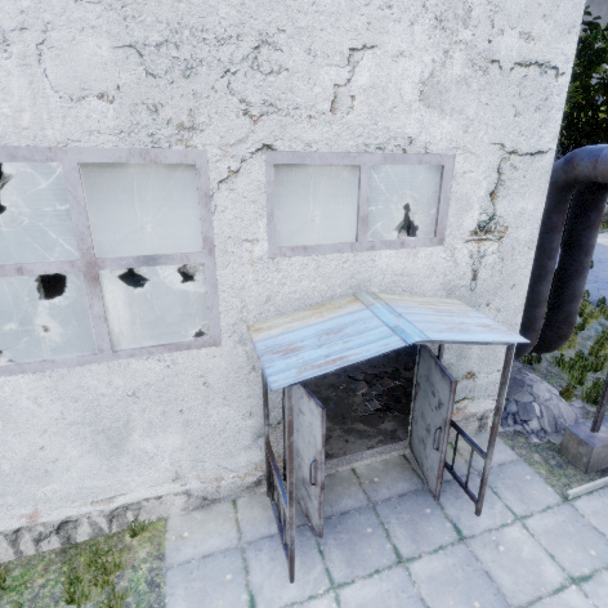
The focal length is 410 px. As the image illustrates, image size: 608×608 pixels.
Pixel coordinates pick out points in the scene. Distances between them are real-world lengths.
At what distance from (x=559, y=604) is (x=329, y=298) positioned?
484cm

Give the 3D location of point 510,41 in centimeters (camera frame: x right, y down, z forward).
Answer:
(278, -352, 516)

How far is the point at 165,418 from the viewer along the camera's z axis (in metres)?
5.83

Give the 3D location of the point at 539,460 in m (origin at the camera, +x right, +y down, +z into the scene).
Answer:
(4.27, 2.83, 7.22)

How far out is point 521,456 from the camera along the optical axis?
24.0 feet

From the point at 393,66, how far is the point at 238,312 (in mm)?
3669

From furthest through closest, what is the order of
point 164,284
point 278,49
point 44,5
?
point 164,284 → point 278,49 → point 44,5

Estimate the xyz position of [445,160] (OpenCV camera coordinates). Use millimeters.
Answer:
(2005, -2034, 5584)

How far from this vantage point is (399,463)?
23.9 ft

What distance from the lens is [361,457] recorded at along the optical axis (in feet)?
23.9

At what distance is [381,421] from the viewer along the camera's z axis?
815 cm

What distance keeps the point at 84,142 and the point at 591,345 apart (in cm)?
1198

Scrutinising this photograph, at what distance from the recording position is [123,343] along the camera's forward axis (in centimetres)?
1131

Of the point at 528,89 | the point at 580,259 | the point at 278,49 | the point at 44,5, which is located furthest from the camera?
the point at 580,259

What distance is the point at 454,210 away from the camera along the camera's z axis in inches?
232

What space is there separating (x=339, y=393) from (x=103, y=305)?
5.42 metres

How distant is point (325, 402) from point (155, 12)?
7087 millimetres

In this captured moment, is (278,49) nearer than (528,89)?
Yes

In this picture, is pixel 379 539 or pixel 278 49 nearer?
pixel 278 49

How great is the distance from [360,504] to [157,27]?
6.77m

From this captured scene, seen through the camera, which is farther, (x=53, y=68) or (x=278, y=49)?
(x=278, y=49)

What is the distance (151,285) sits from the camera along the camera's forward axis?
1227 cm

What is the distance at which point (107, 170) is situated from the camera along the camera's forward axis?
813 inches
